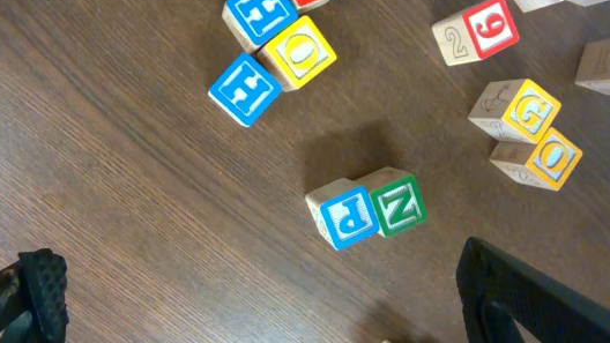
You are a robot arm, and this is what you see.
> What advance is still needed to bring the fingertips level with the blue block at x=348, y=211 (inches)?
~4.1 inches.
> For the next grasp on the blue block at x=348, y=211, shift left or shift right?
Right.
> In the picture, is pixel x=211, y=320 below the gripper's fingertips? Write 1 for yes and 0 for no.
1.
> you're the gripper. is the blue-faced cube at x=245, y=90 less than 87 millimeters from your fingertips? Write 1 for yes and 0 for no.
0
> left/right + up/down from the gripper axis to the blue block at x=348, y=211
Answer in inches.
Right 2.3 inches; down 2.5 inches.
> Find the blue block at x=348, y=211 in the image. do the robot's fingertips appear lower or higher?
Lower.
